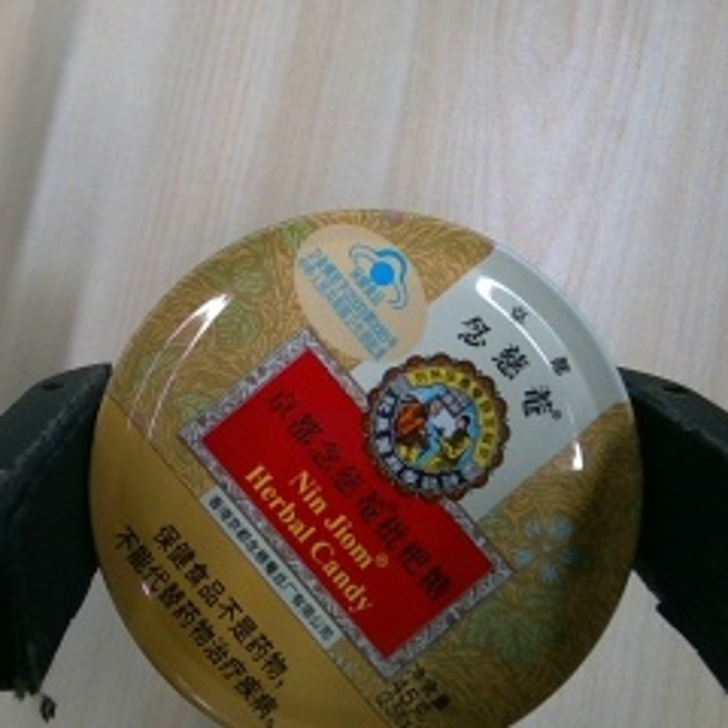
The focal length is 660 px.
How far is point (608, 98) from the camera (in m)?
0.164
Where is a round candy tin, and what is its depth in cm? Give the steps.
Location: (368, 489)
Edge pixels: (95, 468), (638, 468)
Size in pixels = 638 - 95 = 543 px
Real size: about 6.4 cm
Depth = focal length * real size / size in pixels = 660 * 6.4 / 543 = 7.8 cm
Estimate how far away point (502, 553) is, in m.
0.074
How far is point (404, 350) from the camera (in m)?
0.074
